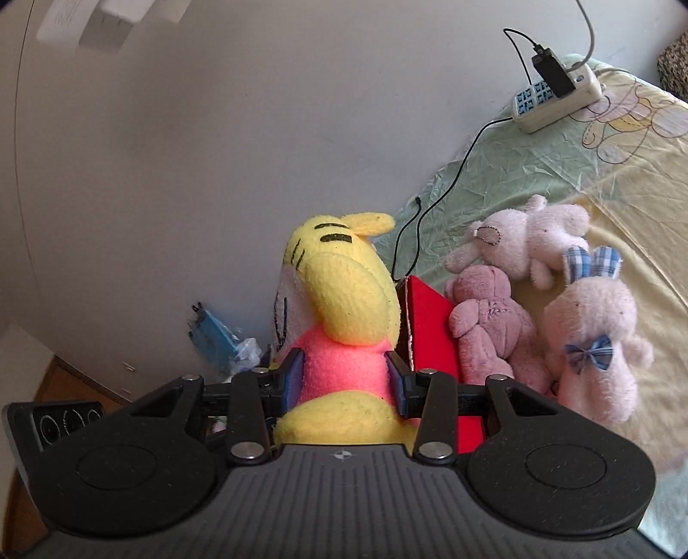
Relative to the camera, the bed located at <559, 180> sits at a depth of 33.9 centimeters.
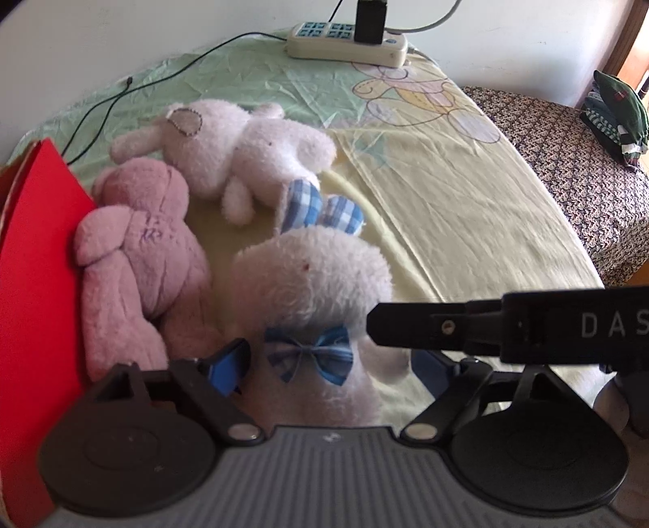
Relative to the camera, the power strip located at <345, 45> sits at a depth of 32.3 centimeters.
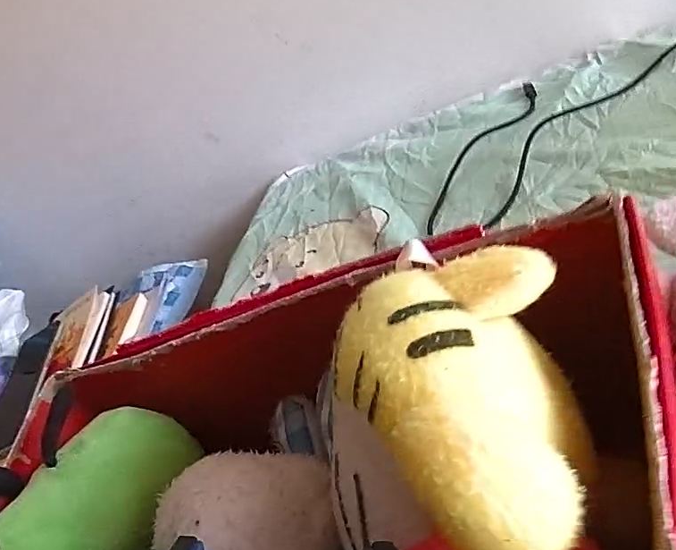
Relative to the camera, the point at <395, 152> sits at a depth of 61.7 centimeters.
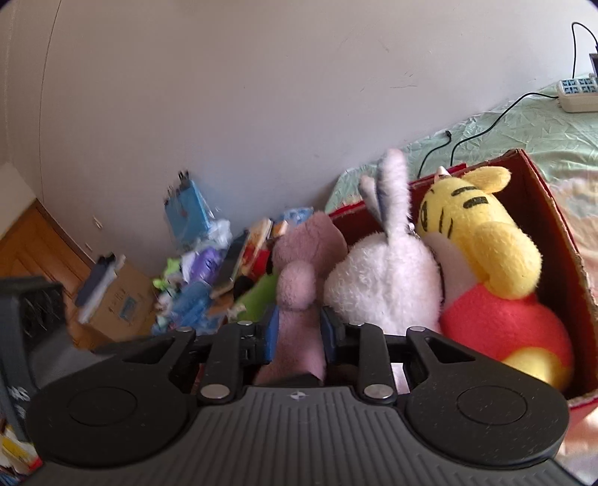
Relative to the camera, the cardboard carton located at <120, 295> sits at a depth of 103.6 centimeters.
